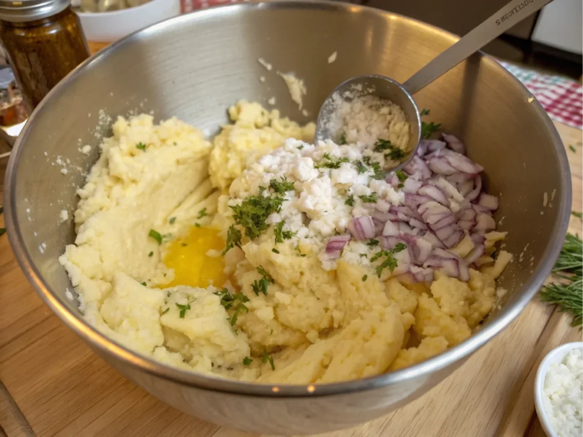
The real width of the crumbled white cheese at column 317, row 189 is roughly 7.8 cm.
The longest visible dimension of the white powder at column 369, row 120 is 4.0 cm.
The chopped parsley at column 257, row 212 has a width of 2.2 cm.
The width across the spoon bowl at column 381, row 92 works out to 4.9 cm.
From one end to the other, the mashed potato is roughly 18.8 cm.
